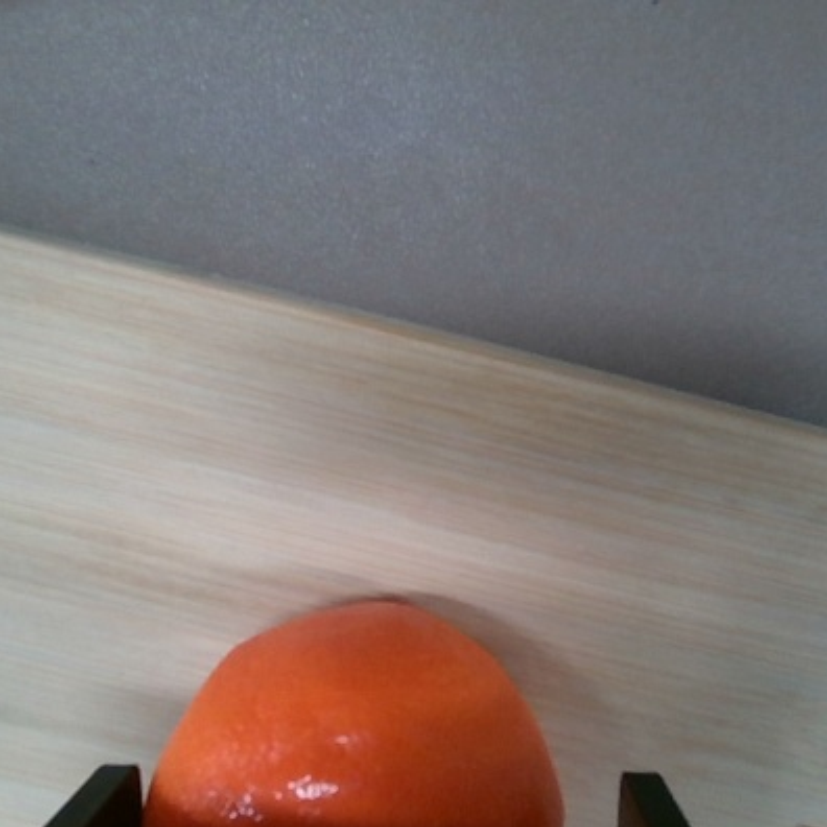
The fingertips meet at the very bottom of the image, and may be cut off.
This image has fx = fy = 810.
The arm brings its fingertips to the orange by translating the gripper 0.2 cm to the left, 1.9 cm up and 3.9 cm back.
